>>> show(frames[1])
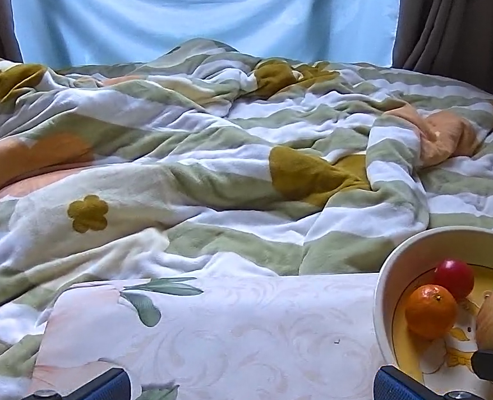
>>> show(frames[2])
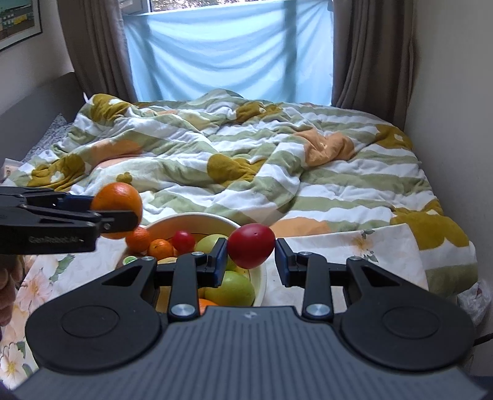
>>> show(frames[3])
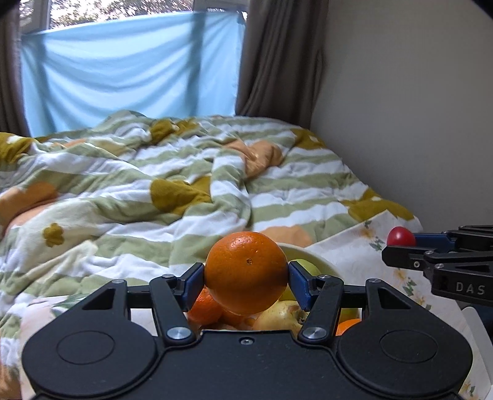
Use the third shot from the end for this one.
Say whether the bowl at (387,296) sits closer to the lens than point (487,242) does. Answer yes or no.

yes

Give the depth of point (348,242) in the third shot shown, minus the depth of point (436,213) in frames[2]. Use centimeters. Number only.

-7

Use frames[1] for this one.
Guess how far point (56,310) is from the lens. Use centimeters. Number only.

28

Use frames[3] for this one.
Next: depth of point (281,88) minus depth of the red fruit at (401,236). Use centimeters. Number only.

101

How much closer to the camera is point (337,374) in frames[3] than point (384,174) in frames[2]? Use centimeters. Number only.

61

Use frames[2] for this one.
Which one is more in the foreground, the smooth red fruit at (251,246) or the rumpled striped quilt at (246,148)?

smooth red fruit

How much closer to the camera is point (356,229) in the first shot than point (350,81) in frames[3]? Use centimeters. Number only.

36

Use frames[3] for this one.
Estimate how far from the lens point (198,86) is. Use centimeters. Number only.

116

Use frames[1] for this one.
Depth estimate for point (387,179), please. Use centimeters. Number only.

62

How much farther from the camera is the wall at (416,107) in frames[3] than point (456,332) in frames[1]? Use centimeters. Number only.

36

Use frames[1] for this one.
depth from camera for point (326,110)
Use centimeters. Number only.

91

